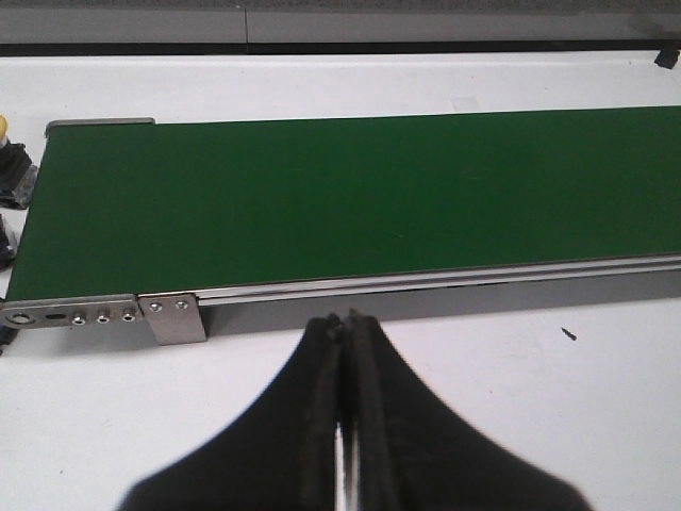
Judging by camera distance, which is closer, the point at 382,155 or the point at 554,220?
the point at 554,220

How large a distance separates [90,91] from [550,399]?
0.49 meters

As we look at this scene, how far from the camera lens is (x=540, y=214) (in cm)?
38.0

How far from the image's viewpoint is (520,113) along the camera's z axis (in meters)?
0.44

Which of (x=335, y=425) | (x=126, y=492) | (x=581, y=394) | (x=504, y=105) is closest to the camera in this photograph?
(x=335, y=425)

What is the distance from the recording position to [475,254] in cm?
35.5

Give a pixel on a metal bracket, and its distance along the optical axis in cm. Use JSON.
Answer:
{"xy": [171, 315], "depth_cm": 33.9}

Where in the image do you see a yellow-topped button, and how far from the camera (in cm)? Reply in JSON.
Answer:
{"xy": [9, 160], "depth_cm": 40.4}

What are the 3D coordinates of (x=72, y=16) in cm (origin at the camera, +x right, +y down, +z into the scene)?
(-26.2, -21.0, 51.3)

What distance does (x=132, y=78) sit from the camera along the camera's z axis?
53.0 cm

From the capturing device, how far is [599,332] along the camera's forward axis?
1.335 feet

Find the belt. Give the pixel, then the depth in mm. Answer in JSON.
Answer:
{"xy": [351, 196], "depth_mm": 377}

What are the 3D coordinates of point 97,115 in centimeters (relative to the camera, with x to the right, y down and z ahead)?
(-23.0, -11.0, 49.5)

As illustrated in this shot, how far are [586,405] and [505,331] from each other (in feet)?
0.24

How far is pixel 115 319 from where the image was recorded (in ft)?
1.06

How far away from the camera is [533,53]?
611 mm

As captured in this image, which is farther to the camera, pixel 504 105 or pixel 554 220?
pixel 504 105

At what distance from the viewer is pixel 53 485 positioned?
31.7 cm

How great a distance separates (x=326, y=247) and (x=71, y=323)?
6.43 inches

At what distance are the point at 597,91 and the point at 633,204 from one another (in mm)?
240
